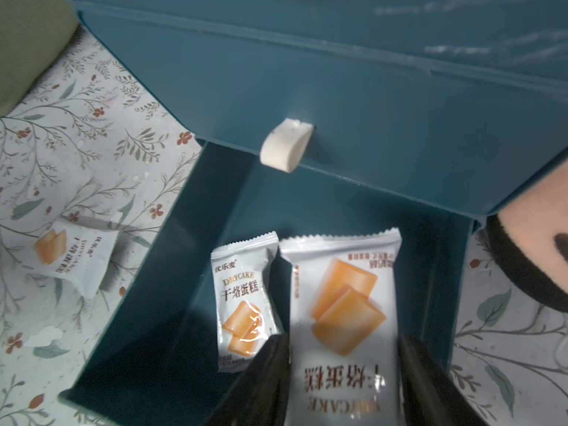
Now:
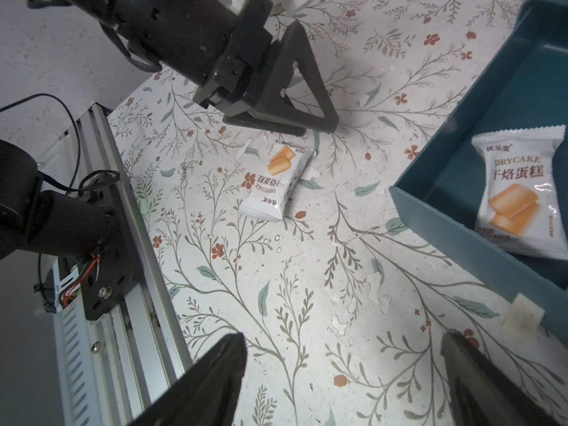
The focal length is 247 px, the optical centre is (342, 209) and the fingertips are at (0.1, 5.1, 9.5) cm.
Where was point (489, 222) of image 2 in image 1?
[227, 349]
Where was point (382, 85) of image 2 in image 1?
[136, 197]
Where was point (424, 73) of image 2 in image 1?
[179, 177]
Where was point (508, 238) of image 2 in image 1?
[243, 360]
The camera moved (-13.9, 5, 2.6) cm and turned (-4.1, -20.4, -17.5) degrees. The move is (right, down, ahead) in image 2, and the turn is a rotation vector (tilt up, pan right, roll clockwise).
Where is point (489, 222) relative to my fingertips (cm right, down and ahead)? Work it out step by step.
Match in image 1: (227, 349)
Lens distortion: small
With the camera's turn undone = (227, 349) rotated by (4.1, 20.4, 17.5) degrees = (295, 290)
Disparity in x = 295 − 489 = -194 px
Pixels from centre = 295 − 342 = -47 px
Depth = (focal length × move right − pixels from centre × move ahead) / disparity = (247 × (-13.9) − (-47) × 2.6) / (-194) = (-3433.3 − (-122.2)) / (-194) = -3311.1 / (-194) = 17.1 cm
Right of the camera = (x − centre x) × depth / focal length = (489 − 342) × 17.1 / 247 = 10.2 cm
Down from the camera = (y − centre y) × depth / focal length = (222 − 209) × 17.1 / 247 = 0.9 cm
Offset = (right, down, depth) − fingertips = (10.2, 0.9, 17.1) − (0.1, 5.1, 9.5) = (10.1, -4.2, 7.6) cm
Between the fingers? no
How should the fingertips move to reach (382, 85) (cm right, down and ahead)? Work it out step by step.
Match in image 1: (136, 197)
Lens distortion: small
With the camera's turn undone = (136, 197) rotated by (4.1, 20.4, 17.5) degrees = (265, 144)
Disparity in x = 265 − 382 = -117 px
Pixels from centre = 265 − 342 = -77 px
Depth = (focal length × move right − pixels from centre × move ahead) / disparity = (247 × (-13.9) − (-77) × 2.6) / (-117) = (-3433.3 − (-200.2)) / (-117) = -3233.1 / (-117) = 27.6 cm
Right of the camera ≈ 4.5 cm
Down from the camera ≈ -12.9 cm
Offset = (right, down, depth) − fingertips = (4.5, -12.9, 27.6) − (0.1, 5.1, 9.5) = (4.4, -18.0, 18.1) cm
Between the fingers? no
